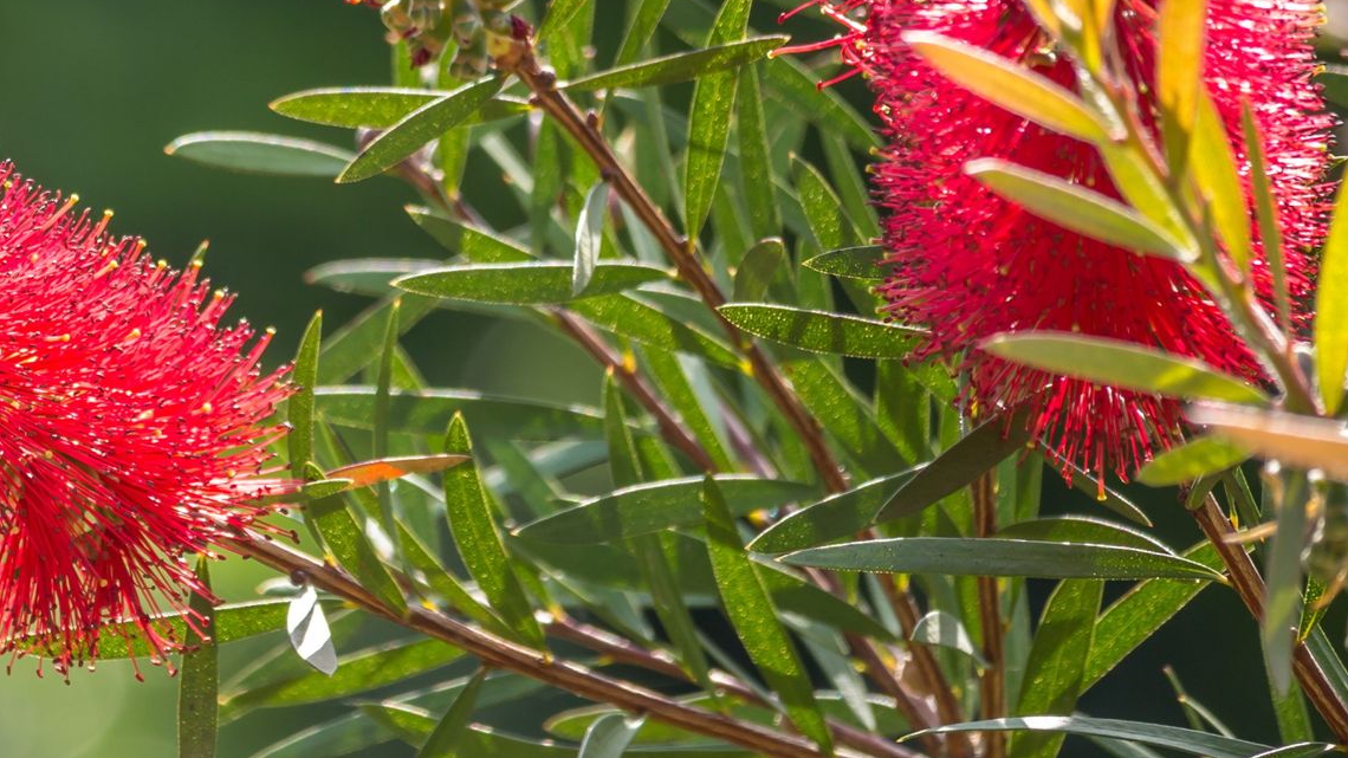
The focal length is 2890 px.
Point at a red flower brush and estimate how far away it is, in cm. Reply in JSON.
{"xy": [983, 7], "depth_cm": 41.0}
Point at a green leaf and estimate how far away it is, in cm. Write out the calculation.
Position in the image: (1005, 561)
Endpoints: (790, 552), (1213, 571)
Size in pixels = sqrt((1213 - 790)^2 + (571 - 552)^2) = 423 px
Physical size ≈ 6.2 cm
Depth = focal length * physical size / size in pixels = 2890 * 6.2 / 423 = 42.4 cm
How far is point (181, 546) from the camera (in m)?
0.472
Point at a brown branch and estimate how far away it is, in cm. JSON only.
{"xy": [620, 693], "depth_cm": 48.0}
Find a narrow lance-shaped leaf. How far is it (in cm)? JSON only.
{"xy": [1345, 271], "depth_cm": 33.9}
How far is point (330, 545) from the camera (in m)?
0.482
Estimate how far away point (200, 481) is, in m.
0.476
